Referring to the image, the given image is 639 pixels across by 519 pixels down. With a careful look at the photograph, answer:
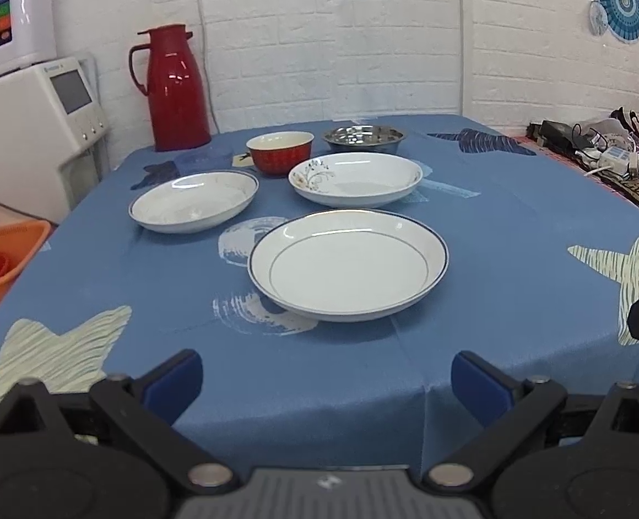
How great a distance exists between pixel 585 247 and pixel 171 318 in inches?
16.46

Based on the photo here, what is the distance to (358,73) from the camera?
919 millimetres

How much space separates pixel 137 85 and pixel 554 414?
2.996 feet

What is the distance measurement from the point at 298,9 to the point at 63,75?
0.548 m

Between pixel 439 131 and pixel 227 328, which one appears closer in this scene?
pixel 227 328

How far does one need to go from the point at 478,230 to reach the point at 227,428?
32.9 centimetres

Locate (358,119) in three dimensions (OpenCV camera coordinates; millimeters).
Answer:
(95, -342, 959)

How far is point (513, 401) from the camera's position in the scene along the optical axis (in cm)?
9.2

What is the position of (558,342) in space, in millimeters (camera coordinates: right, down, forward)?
(177, 62, 265)

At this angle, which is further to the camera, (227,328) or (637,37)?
(637,37)

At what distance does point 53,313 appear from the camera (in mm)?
336

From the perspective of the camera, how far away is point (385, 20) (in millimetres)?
860

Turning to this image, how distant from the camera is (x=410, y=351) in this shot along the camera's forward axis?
277 mm

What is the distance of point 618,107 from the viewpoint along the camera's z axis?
1032 mm

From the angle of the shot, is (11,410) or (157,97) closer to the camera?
(11,410)

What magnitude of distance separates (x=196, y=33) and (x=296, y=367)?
846mm

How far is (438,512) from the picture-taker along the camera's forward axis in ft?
0.164

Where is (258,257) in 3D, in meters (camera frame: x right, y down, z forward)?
(-0.054, -0.002, 0.360)

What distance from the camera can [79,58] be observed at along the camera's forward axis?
0.779m

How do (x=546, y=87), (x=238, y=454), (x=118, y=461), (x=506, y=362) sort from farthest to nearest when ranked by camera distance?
(x=546, y=87) > (x=506, y=362) > (x=238, y=454) > (x=118, y=461)

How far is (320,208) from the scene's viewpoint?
497 mm

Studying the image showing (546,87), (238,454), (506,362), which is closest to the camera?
(238,454)

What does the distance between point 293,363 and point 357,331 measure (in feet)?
0.179
